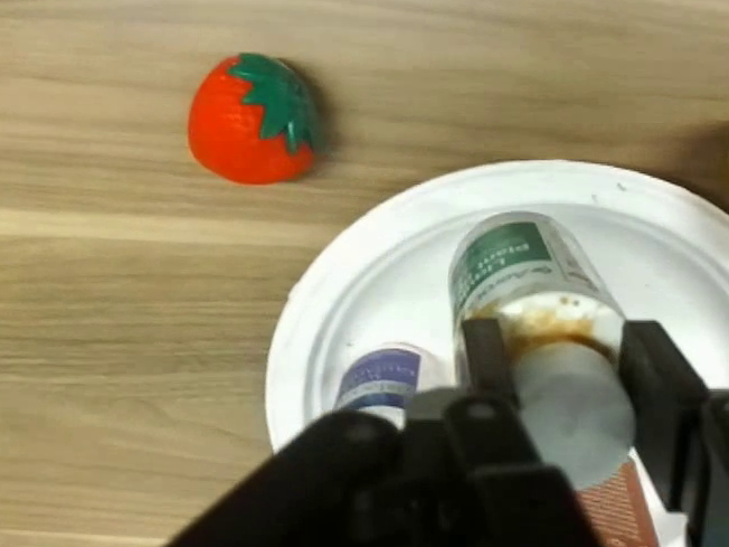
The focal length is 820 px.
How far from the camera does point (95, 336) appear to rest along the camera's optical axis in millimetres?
360

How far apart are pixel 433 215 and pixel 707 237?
98 mm

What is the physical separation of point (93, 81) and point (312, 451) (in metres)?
0.24

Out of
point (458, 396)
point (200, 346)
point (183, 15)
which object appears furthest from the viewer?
point (200, 346)

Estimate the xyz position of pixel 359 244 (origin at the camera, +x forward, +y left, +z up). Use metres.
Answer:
(0.306, 0.002, 0.011)

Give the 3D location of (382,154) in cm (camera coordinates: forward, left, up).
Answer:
(31.3, -0.7, 4.5)

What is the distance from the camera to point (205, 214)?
0.33 metres

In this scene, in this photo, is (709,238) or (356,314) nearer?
(709,238)

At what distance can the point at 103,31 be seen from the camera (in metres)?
0.31

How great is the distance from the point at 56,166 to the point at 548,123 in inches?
7.58

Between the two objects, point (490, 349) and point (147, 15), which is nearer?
point (490, 349)

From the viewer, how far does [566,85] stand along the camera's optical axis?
294mm

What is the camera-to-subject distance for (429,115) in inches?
11.98

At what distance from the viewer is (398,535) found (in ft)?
0.39

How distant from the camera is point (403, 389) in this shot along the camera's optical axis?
30.2 centimetres

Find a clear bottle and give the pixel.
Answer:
(524, 270)

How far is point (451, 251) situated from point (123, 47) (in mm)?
144

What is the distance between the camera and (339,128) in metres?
0.31
